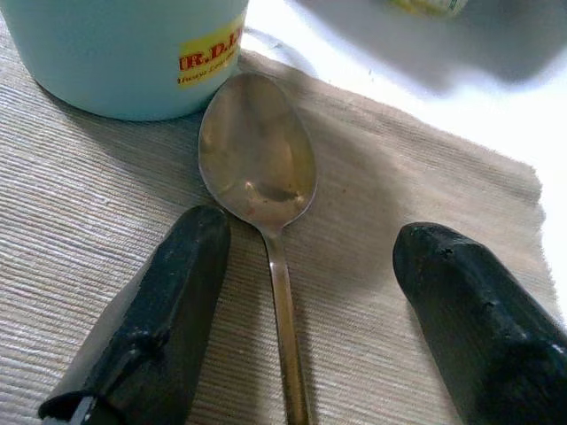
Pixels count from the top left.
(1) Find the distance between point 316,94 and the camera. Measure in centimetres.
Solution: Looking through the camera, point 316,94 is about 14.7 centimetres away.
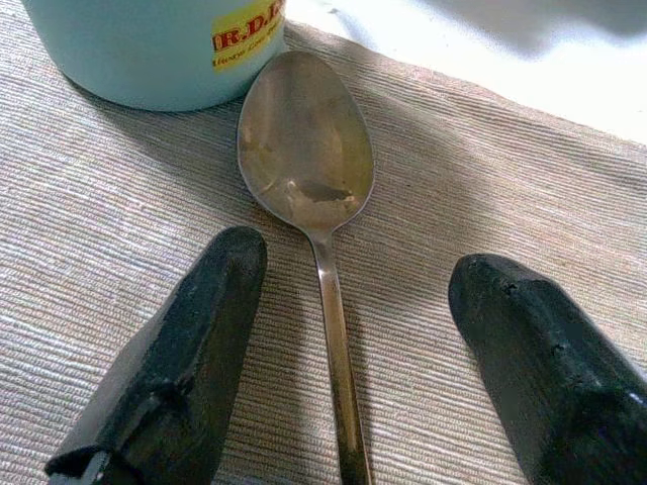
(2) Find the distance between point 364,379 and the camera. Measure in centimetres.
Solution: Looking through the camera, point 364,379 is about 9.4 centimetres away.
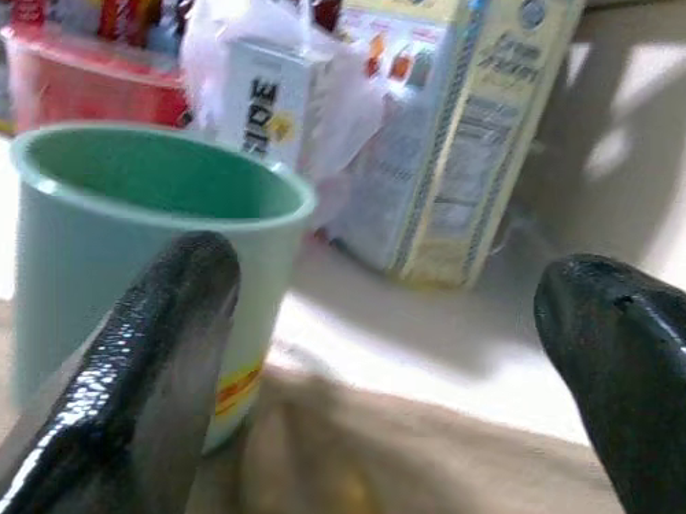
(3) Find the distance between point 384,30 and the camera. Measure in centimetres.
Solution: Looking through the camera, point 384,30 is about 30.5 centimetres away.
